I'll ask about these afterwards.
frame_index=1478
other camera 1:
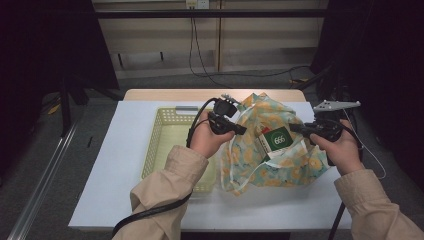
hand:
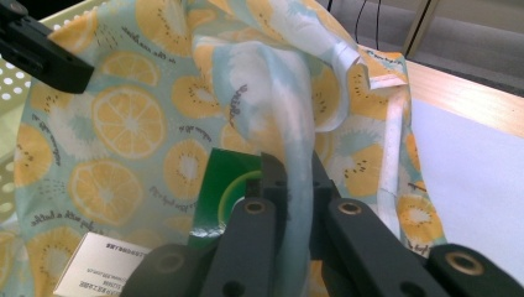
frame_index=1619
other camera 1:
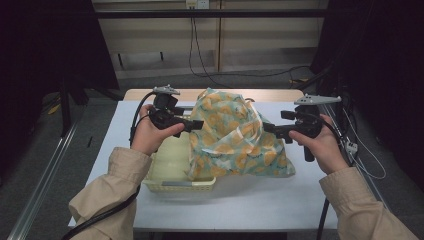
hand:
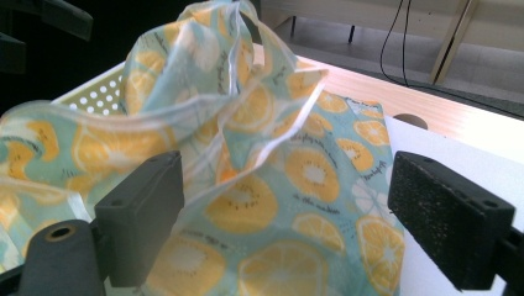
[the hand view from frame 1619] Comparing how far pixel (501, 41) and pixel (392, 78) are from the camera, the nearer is pixel (501, 41).
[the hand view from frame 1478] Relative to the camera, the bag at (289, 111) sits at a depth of 9.2 centimeters.
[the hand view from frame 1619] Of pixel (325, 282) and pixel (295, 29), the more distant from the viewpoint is pixel (295, 29).
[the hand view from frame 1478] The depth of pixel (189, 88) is 16.7 centimeters.
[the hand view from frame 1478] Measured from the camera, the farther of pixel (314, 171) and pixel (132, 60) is pixel (132, 60).
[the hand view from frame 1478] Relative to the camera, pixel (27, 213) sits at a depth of 16.7 centimeters.
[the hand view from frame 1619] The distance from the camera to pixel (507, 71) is 137.5 centimeters.
